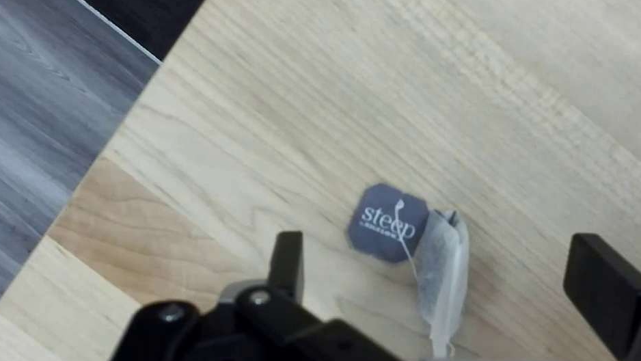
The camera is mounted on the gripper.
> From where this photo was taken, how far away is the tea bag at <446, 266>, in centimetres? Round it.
I'd estimate 18 centimetres.
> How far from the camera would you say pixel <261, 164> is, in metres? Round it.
0.20 metres.
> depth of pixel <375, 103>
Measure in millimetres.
I'd say 188 millimetres.
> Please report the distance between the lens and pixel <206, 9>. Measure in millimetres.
The camera is 190 millimetres from pixel <206, 9>.
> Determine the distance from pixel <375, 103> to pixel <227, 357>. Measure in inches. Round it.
approx 4 inches
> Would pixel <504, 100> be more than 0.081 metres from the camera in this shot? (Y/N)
Y
